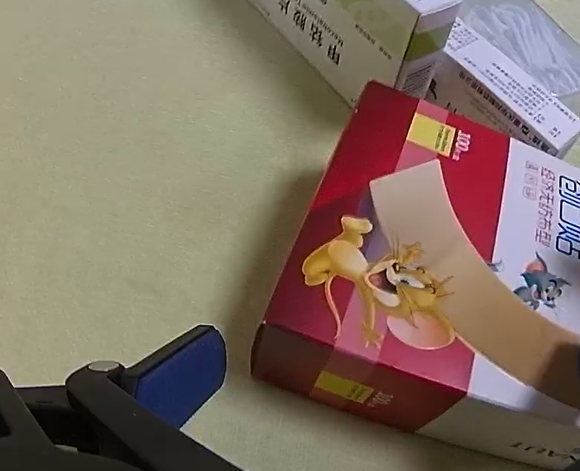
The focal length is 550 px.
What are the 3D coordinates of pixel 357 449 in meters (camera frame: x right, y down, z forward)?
(0.018, 0.066, 0.162)

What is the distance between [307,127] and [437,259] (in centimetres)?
11.7

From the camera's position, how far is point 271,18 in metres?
0.29

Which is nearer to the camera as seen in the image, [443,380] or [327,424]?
[443,380]

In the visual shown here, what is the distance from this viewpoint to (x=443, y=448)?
161 mm

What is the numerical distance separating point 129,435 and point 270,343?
0.07m

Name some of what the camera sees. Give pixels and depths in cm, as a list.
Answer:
- white-and-green medicine carton (345, 9): 22.6 cm
- yellow-green sofa cushion (33, 135): 22.6 cm
- slimmer white-and-teal carton (515, 98): 21.5 cm
- red-and-white cardboard bandage box (471, 268): 15.4 cm

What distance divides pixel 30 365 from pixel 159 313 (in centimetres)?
4.9

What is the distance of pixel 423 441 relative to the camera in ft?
0.53

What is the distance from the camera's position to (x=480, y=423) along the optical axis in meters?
0.14

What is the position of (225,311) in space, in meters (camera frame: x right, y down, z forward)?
(-0.023, 0.026, 0.189)

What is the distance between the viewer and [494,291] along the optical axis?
15.1 cm

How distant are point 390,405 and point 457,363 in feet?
0.08

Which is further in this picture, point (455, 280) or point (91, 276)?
point (91, 276)

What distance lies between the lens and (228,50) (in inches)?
10.92

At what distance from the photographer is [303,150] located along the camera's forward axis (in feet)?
0.79

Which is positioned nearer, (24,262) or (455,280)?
(455,280)

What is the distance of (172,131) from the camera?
238mm
